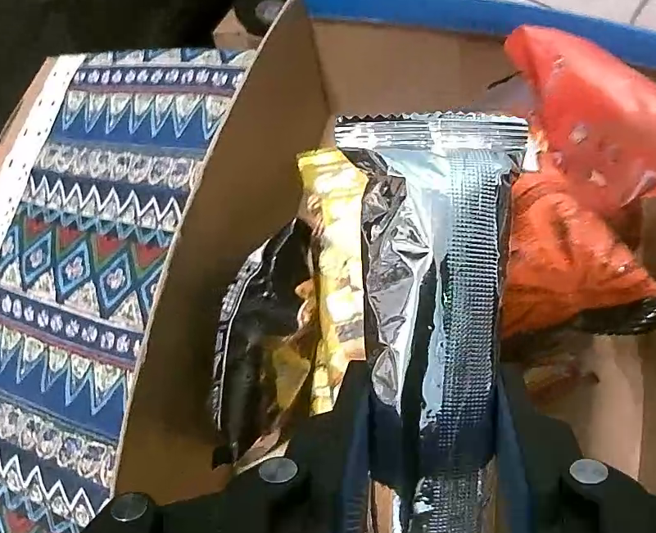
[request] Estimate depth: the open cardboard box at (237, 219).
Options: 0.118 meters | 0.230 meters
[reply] 0.230 meters
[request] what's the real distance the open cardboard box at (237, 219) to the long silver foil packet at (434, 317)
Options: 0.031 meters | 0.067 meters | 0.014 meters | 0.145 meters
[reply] 0.145 meters
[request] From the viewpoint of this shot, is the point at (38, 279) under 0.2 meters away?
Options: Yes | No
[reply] No
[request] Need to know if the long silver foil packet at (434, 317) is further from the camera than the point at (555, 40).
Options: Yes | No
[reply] No
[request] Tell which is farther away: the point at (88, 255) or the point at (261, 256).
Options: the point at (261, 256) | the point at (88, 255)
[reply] the point at (88, 255)
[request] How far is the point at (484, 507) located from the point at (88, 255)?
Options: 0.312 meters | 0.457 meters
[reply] 0.312 meters
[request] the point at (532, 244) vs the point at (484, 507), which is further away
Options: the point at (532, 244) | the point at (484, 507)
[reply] the point at (532, 244)
